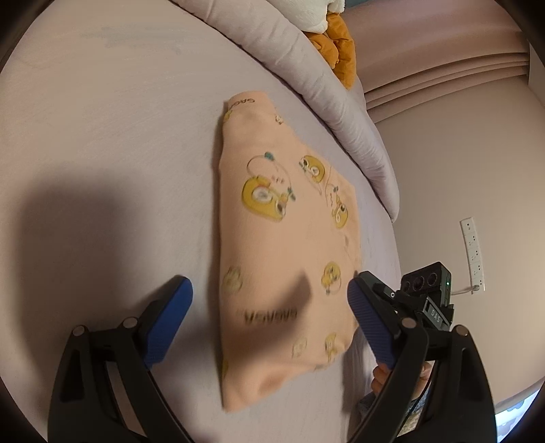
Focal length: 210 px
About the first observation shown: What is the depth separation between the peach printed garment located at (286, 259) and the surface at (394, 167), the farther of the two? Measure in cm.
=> 107.2cm.
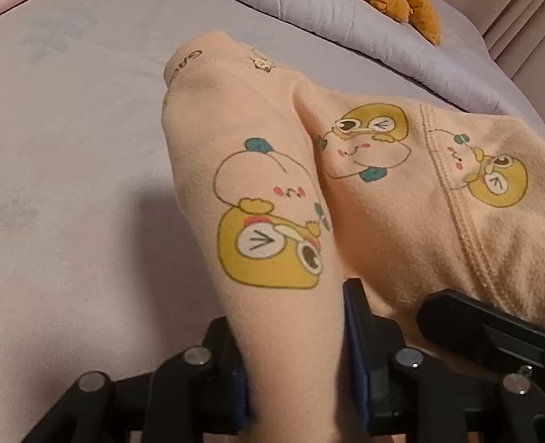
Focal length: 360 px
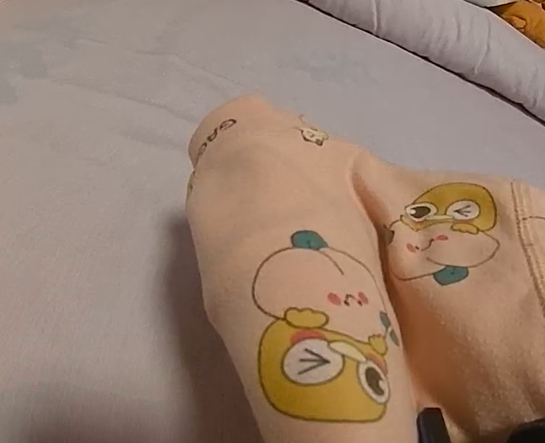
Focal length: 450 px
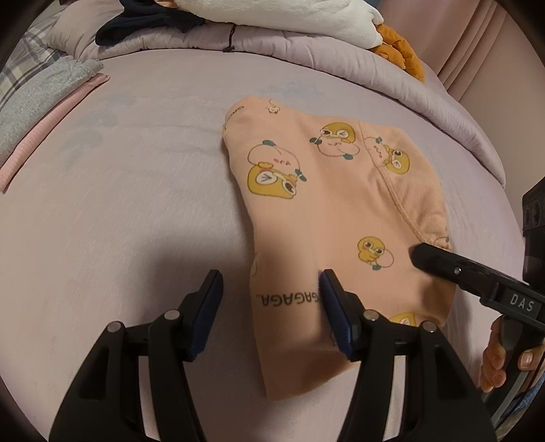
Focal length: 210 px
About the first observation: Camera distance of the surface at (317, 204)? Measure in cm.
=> 17.9cm.
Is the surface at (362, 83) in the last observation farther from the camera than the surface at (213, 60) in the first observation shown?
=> Yes.
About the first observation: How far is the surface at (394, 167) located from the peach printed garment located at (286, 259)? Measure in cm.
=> 139.2cm.
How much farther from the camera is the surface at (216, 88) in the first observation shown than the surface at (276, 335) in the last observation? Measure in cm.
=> 7.2cm.
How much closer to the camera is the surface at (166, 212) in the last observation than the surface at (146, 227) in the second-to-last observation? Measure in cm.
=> 8.0cm.
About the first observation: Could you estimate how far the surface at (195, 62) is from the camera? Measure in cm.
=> 15.0cm.
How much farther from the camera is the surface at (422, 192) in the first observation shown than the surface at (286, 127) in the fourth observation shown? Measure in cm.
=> 88.2cm.
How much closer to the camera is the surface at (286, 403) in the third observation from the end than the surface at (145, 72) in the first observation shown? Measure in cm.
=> 2.8cm.
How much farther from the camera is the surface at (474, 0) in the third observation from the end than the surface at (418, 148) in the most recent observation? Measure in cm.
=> 88.3cm.
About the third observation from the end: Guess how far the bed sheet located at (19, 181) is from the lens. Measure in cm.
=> 22.1cm.
